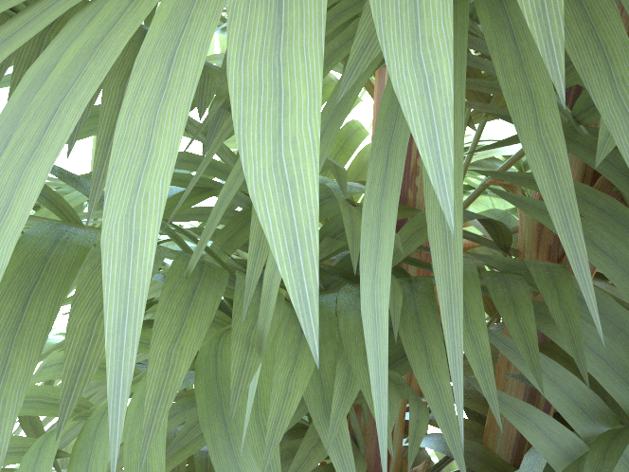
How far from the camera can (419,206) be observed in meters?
0.38

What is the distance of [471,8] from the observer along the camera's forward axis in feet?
0.92

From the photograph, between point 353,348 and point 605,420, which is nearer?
point 353,348

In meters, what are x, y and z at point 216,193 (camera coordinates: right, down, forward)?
(-0.04, -0.02, 0.34)

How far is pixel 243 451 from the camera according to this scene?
25 centimetres

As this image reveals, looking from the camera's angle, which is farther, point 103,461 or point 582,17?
point 103,461

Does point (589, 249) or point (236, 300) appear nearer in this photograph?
point (236, 300)

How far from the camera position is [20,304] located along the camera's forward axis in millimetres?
196

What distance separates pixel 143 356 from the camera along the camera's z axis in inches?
16.5

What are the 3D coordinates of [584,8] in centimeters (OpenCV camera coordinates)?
(6, -5, 19)

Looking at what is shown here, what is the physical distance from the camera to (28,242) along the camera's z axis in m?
0.21

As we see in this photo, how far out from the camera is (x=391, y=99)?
0.21 meters

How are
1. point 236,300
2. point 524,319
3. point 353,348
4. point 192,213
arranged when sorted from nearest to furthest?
1. point 236,300
2. point 353,348
3. point 524,319
4. point 192,213

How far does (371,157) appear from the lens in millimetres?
208

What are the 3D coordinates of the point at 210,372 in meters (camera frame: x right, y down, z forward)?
(-0.03, 0.04, 0.27)

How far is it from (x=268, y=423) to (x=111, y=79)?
0.10m

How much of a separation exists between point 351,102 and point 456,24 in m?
0.03

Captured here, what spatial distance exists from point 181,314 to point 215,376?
5cm

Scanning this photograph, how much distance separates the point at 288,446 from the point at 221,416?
15cm

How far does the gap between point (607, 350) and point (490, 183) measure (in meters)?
0.11

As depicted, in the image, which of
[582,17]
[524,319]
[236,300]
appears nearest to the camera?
[582,17]

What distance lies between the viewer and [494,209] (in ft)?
1.85

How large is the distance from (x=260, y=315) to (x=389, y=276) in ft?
0.13
